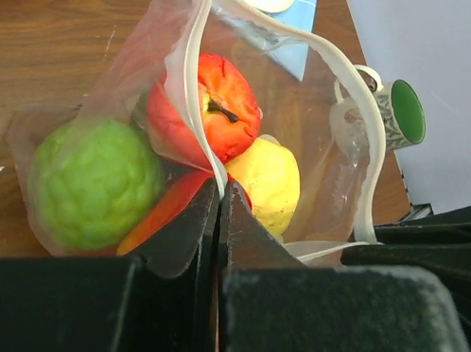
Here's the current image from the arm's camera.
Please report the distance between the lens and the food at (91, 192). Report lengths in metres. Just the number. 0.198
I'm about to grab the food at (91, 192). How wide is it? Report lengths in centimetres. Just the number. 7.9
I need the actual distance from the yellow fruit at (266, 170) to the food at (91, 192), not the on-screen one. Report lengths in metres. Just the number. 0.105
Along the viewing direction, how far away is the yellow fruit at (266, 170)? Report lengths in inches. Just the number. 9.4
